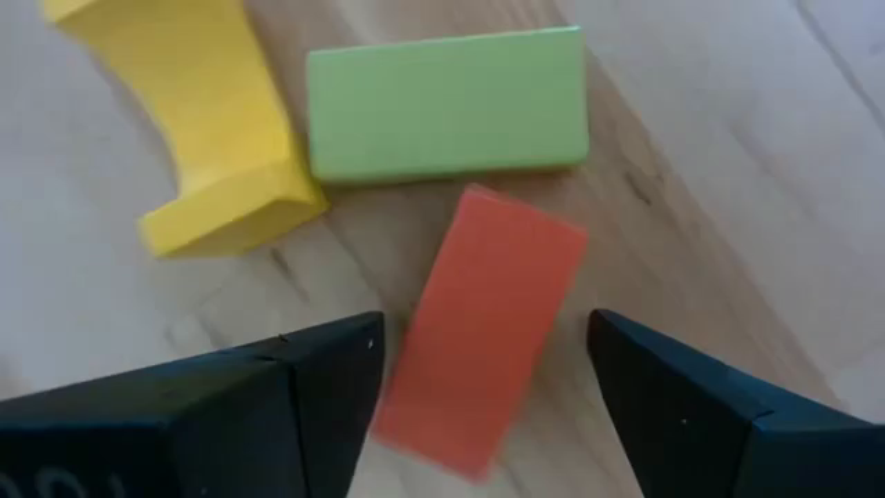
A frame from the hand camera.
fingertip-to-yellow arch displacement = Left: 0.059 m, up: 0.050 m, back: 0.000 m.
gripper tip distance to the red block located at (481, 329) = 0.015 m.
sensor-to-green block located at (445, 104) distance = 0.095 m.
